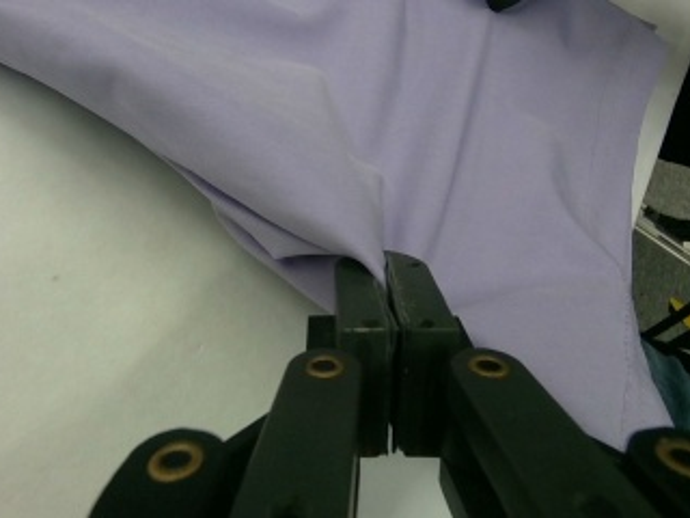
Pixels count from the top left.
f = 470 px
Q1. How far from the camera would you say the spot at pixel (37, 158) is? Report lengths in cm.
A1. 13.7 centimetres or so.

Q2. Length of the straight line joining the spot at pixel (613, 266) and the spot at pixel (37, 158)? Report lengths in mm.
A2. roughly 197 millimetres

